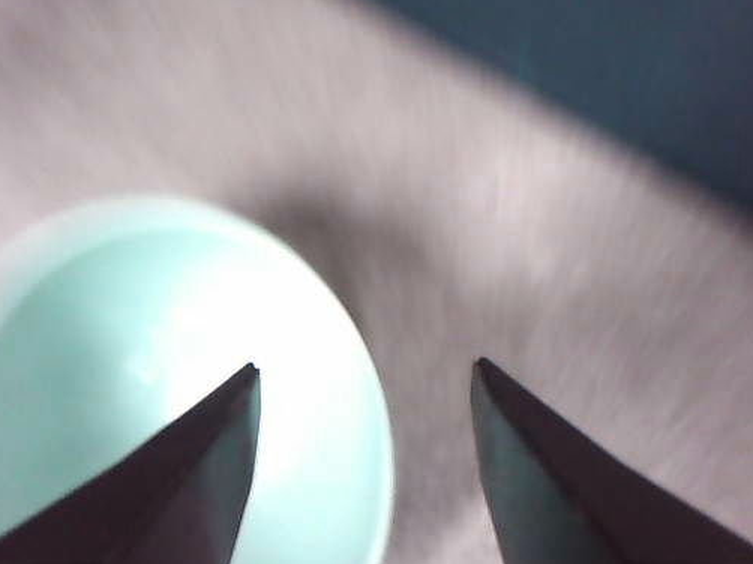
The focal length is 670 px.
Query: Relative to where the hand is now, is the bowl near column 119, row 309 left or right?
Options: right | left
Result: left
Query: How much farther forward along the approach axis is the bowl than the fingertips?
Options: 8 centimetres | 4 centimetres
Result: 8 centimetres
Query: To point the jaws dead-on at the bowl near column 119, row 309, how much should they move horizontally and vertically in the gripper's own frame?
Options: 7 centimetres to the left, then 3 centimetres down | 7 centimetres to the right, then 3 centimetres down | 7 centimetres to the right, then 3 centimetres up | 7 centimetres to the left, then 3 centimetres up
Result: 7 centimetres to the left, then 3 centimetres down
